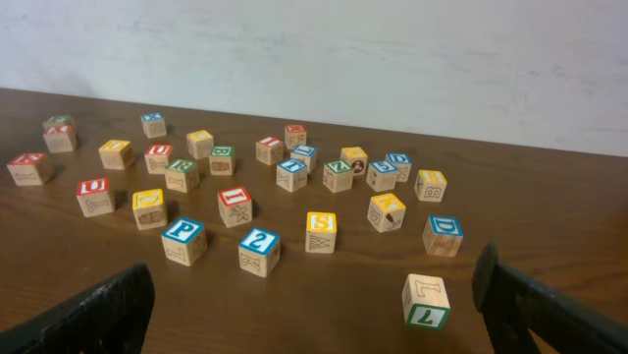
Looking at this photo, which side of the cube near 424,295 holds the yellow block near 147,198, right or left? left
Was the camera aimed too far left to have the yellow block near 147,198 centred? no
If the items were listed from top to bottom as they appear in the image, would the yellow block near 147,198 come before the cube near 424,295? yes
